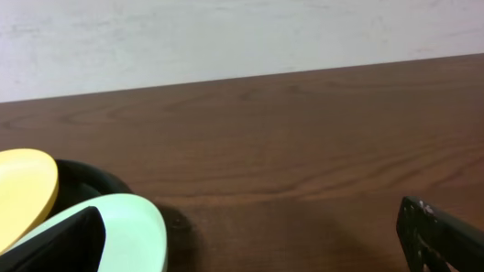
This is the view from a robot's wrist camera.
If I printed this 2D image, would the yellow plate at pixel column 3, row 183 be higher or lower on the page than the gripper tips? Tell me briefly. In the 2D image, the yellow plate at pixel column 3, row 183 appears higher than the gripper tips.
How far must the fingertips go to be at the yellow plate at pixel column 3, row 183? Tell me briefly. About 16 inches straight-line.
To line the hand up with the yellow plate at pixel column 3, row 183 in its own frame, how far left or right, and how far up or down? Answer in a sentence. Shift 12 inches to the left and 6 inches down.
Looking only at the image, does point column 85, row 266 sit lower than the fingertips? Yes.
